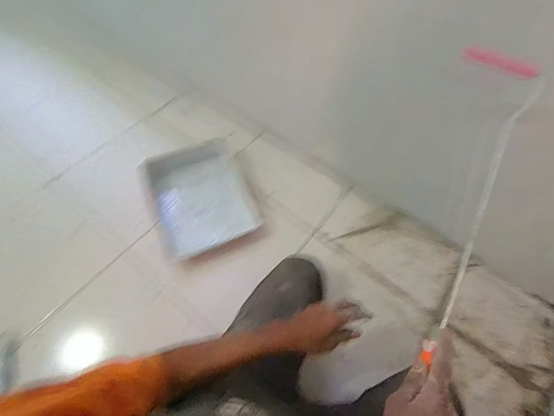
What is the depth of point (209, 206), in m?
0.88
